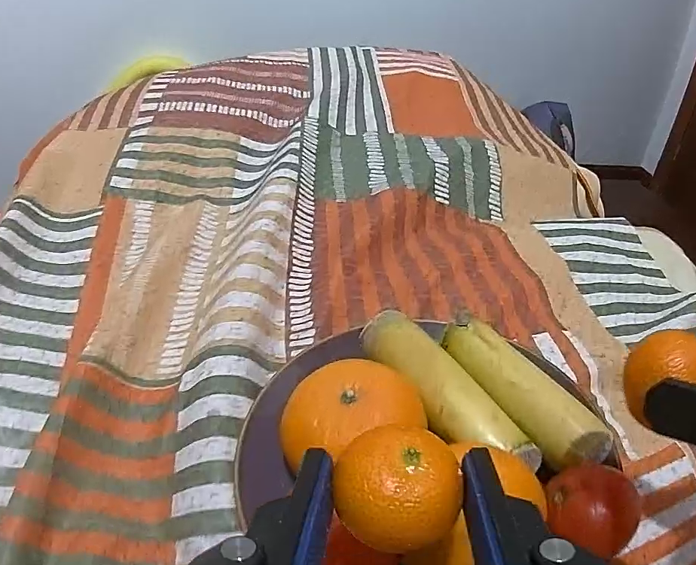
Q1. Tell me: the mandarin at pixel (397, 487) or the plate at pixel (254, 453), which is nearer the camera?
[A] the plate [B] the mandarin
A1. [B] the mandarin

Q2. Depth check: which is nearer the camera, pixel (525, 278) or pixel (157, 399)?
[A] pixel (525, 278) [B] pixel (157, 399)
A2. [B] pixel (157, 399)

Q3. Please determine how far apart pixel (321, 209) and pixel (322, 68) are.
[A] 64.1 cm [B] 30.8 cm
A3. [B] 30.8 cm

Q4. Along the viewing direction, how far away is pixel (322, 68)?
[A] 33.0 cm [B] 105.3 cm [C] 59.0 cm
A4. [C] 59.0 cm

